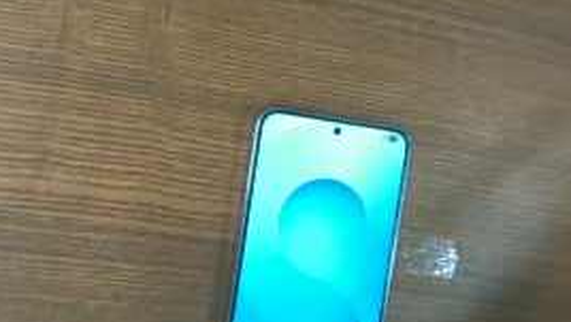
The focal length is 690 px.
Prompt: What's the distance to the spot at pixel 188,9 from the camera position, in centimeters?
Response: About 28.1 cm.

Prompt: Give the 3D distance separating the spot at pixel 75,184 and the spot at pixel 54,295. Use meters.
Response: 0.045 m

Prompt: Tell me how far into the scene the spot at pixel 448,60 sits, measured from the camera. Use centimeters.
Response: Around 32.3 cm.

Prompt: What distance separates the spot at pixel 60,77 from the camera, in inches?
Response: Depth: 10.4 in.

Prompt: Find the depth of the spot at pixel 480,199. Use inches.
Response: The camera is 13.1 in from the spot at pixel 480,199.

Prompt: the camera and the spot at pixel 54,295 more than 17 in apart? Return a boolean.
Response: False

